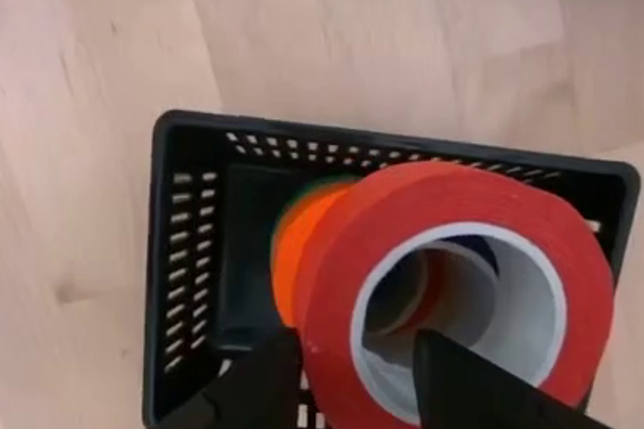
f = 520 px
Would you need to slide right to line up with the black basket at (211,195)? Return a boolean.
False
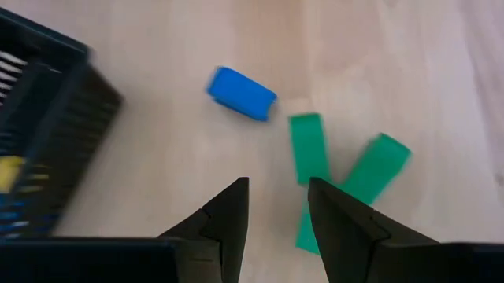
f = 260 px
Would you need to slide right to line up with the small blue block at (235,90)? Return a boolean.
False
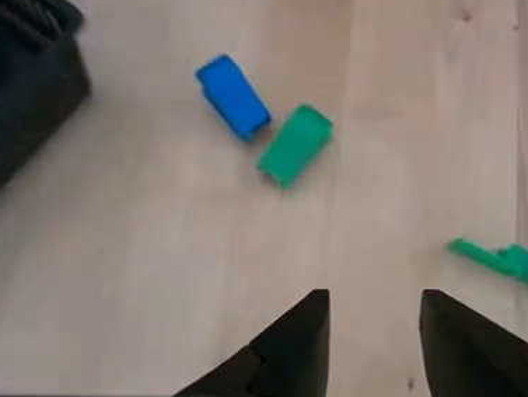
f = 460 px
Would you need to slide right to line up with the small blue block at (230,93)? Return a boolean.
False
